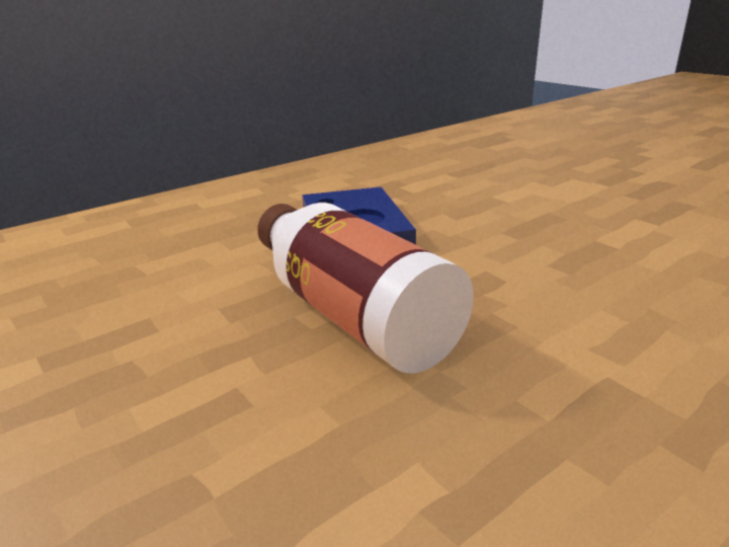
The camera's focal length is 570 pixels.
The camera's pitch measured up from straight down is 62 deg.
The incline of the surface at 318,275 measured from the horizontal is 70 deg.
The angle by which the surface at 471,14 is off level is 90 deg.
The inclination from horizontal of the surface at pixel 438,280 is 90 deg.
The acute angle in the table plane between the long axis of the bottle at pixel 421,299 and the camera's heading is 36 deg.
